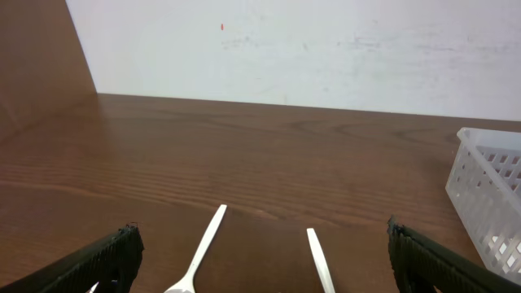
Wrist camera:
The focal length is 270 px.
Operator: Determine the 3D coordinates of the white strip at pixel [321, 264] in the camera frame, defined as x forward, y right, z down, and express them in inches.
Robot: (10.6, 2.4, 4.7)
